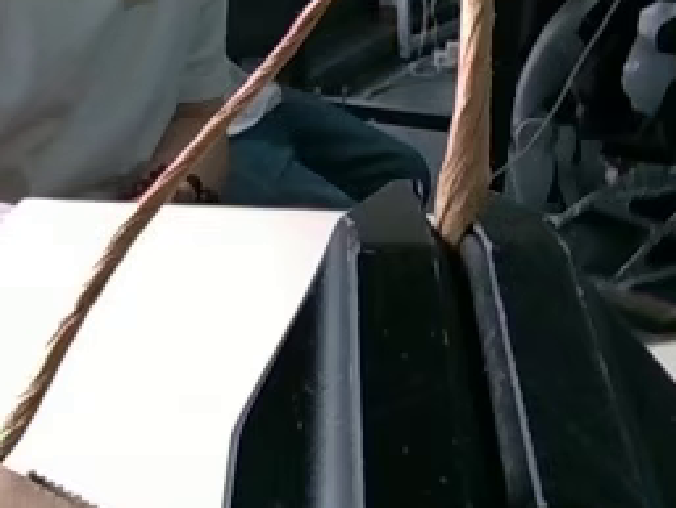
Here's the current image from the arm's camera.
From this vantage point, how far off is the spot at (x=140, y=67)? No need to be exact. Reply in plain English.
Close to 933 millimeters.

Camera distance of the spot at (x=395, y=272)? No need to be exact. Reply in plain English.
I'd say 76 millimeters.

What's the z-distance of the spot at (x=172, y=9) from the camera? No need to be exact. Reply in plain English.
949 millimeters, roughly.

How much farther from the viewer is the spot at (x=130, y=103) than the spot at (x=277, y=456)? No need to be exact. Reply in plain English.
Looks like 862 millimeters.

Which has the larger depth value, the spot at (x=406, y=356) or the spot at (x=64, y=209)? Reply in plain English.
I think the spot at (x=64, y=209).

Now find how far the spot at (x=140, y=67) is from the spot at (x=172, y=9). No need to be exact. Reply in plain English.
Just about 65 millimeters.

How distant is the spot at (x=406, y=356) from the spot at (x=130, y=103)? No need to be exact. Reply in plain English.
About 892 millimeters.

